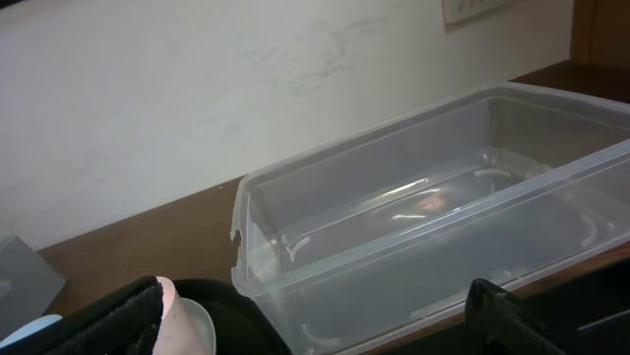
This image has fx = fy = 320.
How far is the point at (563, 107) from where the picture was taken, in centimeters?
30.0 cm
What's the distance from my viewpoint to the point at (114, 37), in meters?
0.510 m
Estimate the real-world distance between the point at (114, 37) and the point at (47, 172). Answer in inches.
11.3 in
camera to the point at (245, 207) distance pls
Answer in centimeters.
30.8 cm
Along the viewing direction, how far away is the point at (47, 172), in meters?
0.589 m
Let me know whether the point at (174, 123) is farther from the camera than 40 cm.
yes
